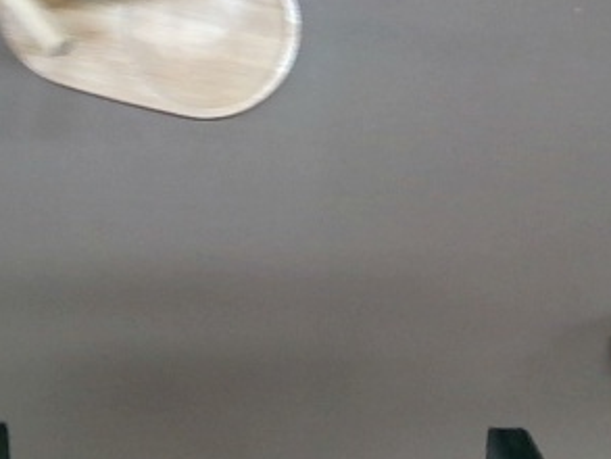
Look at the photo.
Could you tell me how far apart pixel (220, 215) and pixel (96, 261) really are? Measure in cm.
9.7 centimeters
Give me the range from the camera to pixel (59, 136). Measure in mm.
591 millimeters
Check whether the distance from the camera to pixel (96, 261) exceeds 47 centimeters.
yes
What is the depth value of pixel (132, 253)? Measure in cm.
61.1 centimeters
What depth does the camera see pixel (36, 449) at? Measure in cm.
62.3 centimeters
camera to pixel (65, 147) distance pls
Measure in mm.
593 millimeters
